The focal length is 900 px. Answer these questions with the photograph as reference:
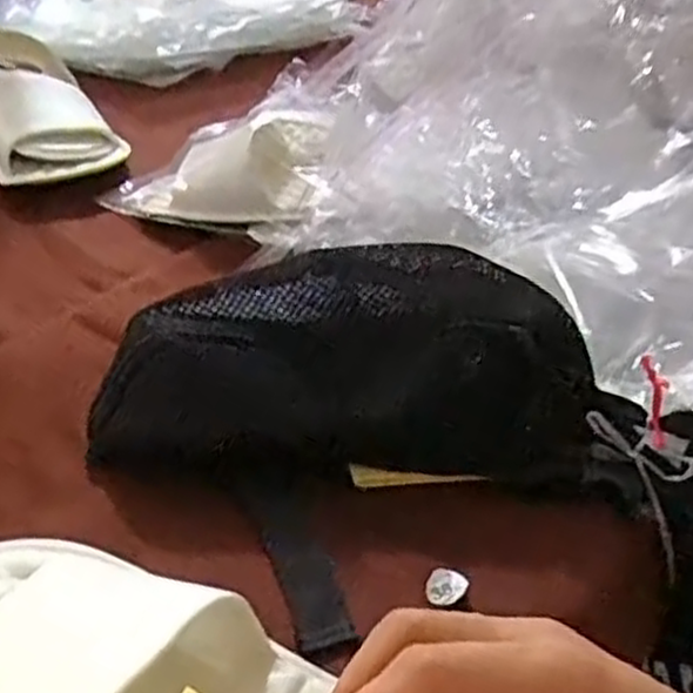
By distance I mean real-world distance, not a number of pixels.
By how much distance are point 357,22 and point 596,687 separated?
3.330 feet

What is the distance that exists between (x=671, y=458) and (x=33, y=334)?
1.276 feet

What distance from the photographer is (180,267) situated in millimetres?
650

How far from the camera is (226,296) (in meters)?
0.52

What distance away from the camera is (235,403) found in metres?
0.49

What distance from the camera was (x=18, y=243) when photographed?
673mm

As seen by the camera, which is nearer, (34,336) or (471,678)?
(471,678)

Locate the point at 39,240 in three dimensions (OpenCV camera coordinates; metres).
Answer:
(-0.227, -0.079, 0.683)

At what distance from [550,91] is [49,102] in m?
0.42

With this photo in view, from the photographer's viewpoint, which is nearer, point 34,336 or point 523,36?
point 34,336

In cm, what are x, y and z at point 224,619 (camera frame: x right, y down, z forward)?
(-4.8, 10.9, 36.0)

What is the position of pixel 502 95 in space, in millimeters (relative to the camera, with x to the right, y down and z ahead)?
(113, -182, 654)

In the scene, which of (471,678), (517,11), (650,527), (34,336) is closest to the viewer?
(471,678)

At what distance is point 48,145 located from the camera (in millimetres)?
753

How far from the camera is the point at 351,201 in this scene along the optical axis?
62.0 cm

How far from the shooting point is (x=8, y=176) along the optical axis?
0.75 metres

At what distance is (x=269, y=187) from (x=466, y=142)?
5.89 inches

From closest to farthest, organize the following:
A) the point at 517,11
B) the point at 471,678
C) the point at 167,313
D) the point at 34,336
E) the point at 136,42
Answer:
the point at 471,678 < the point at 167,313 < the point at 34,336 < the point at 517,11 < the point at 136,42

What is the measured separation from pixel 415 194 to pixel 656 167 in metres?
0.18

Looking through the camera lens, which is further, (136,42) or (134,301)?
(136,42)

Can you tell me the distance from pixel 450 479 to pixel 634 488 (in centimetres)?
9.8

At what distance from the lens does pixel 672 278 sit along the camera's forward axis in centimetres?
55.6

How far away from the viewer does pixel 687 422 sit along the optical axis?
469 millimetres
